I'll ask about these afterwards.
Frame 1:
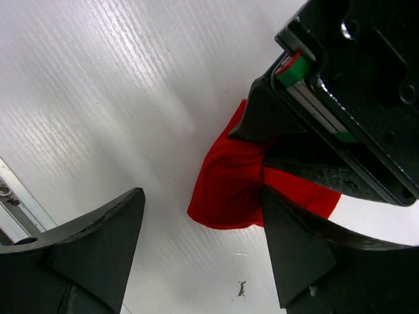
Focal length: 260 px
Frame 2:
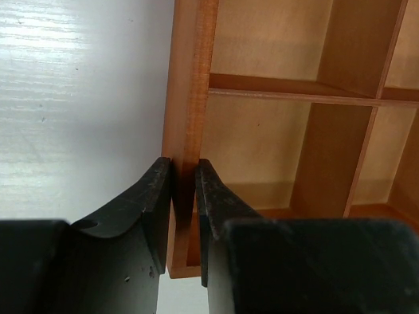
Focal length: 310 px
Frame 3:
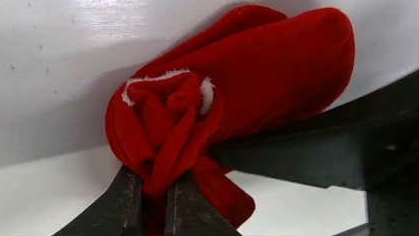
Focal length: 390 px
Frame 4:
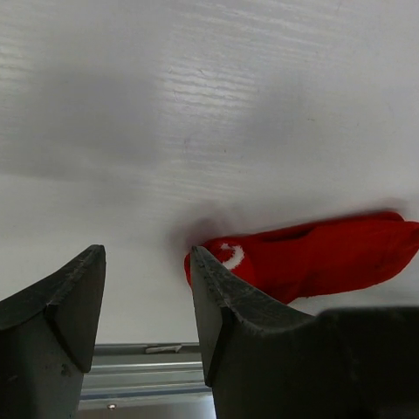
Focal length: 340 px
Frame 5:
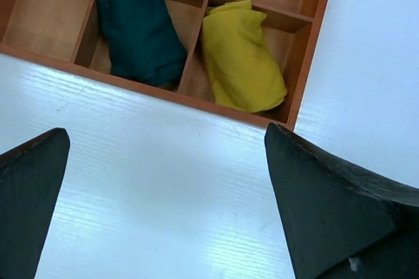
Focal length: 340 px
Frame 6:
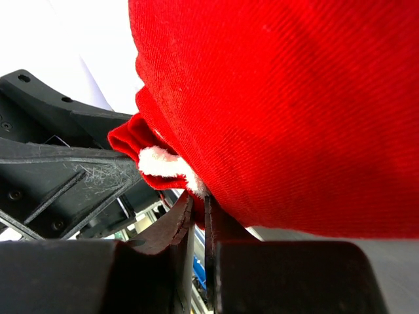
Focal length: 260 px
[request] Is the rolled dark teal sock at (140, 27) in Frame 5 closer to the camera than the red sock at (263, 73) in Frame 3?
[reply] No.
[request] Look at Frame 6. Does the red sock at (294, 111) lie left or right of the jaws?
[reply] right
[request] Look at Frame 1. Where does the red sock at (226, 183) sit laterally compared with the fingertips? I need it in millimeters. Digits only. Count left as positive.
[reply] -14
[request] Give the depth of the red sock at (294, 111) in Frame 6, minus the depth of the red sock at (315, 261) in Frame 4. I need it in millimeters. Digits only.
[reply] -169
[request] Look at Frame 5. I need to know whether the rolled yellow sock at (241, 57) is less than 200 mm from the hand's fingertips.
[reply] Yes.
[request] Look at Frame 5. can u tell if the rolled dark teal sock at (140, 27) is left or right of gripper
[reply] left
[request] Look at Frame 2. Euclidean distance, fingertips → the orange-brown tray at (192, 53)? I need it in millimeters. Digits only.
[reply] 56
